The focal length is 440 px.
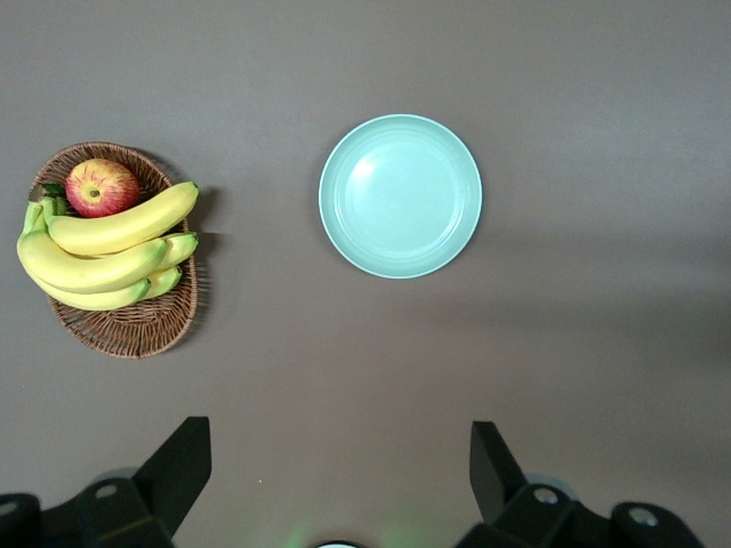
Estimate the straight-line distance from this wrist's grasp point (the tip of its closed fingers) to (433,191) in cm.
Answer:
43.6

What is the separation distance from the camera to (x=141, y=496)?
10.6cm

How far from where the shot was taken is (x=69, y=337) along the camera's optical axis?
621 millimetres

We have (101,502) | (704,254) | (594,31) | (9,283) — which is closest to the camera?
(101,502)

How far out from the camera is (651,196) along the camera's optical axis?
0.550 metres

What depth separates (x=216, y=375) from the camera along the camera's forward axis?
0.626 meters

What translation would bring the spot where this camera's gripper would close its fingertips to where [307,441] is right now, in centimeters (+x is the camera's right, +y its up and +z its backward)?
(-7.9, -17.4, -47.9)

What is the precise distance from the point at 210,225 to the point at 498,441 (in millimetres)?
522

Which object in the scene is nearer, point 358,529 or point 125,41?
point 125,41

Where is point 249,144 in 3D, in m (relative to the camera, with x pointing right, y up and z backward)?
(-0.150, 0.169, -0.553)

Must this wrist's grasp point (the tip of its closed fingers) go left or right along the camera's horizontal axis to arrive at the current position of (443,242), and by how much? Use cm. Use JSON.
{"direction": "right", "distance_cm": 10.5}

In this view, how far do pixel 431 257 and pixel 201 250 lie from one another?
302 mm

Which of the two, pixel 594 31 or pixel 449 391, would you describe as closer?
pixel 594 31

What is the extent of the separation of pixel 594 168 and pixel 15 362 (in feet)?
2.738

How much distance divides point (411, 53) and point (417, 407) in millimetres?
461

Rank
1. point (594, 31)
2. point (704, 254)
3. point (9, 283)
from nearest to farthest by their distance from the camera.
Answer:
point (594, 31) < point (704, 254) < point (9, 283)

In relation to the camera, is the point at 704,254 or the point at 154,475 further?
the point at 704,254

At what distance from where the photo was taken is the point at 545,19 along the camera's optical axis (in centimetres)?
51.1

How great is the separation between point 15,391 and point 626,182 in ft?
2.921

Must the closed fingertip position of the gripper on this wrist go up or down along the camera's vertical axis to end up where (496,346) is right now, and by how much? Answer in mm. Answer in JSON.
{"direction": "down", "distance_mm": 30}

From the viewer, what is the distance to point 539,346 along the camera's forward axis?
59.8 centimetres

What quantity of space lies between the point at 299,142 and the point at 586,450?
0.581 metres

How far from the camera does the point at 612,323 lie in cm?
58.8

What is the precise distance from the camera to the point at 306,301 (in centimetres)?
59.7

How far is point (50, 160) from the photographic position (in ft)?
1.738

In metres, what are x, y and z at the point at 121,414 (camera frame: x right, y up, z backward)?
(-0.364, -0.200, -0.645)

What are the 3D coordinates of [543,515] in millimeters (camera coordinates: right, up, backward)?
(39, -53, -98)
